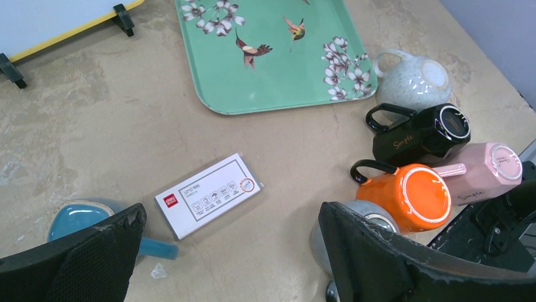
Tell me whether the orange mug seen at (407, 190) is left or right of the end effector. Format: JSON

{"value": "right"}

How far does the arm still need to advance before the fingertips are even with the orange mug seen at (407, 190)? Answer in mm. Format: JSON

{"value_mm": 125}

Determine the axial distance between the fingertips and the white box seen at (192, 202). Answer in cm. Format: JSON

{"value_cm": 10.3}

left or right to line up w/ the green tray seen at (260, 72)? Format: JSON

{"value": "right"}

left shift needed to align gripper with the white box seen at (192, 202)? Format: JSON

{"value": true}

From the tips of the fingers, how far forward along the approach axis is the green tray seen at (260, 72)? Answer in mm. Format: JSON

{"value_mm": 322}

